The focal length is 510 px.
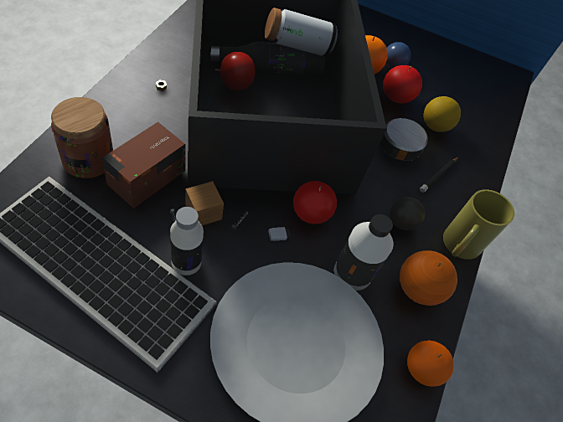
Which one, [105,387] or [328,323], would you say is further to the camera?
[105,387]

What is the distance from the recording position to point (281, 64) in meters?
1.038

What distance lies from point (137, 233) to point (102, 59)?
153.5 cm

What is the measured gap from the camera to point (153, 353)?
0.695 meters

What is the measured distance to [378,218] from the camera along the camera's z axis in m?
0.723

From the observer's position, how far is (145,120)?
95.4 centimetres

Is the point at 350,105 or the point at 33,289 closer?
the point at 33,289

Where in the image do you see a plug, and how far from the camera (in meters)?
(279,234), 0.845 meters

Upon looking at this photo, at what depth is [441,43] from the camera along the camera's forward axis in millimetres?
1230

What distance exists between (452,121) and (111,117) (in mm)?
650

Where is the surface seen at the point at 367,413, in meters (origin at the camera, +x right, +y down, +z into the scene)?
(0.118, 0.278, 0.716)

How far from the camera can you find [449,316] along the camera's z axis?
2.699 feet

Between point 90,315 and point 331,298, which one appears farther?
point 331,298

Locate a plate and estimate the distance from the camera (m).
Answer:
(296, 345), 0.750 m

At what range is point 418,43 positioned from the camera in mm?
1217

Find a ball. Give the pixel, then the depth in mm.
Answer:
(398, 54), 1104 mm

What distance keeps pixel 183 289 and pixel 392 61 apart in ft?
2.230

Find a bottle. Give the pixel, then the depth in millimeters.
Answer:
(365, 252), 736 millimeters

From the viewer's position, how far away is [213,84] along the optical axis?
1031 mm

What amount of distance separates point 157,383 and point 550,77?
2.442m

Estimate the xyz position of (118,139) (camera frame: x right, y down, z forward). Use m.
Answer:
(-0.296, -0.130, 0.918)
